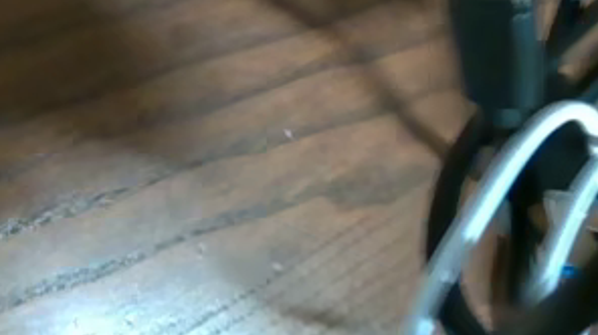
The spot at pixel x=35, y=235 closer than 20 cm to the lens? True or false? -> True.
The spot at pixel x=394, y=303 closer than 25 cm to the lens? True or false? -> True.
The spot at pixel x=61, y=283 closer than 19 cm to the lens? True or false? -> True.
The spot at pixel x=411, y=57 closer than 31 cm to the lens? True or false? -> True.
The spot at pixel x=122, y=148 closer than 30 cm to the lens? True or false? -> True.
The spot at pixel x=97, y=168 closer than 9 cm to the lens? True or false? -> False.
